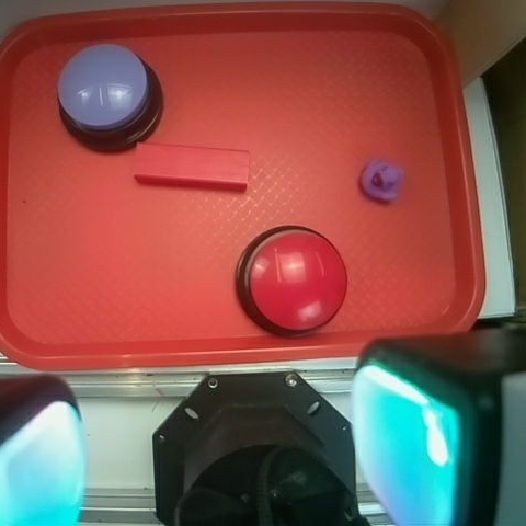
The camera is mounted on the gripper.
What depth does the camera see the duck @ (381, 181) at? 292 mm
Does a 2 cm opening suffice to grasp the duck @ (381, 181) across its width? No
